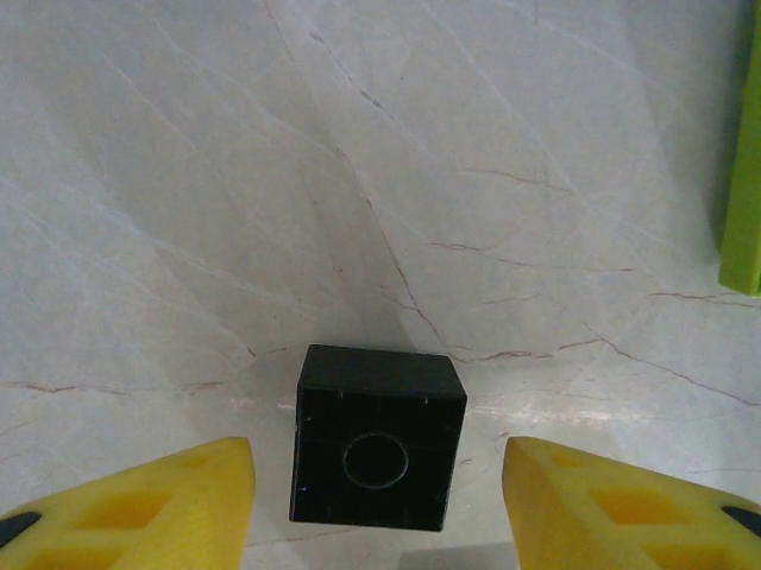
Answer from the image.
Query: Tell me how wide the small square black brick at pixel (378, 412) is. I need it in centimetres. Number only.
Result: 3.1
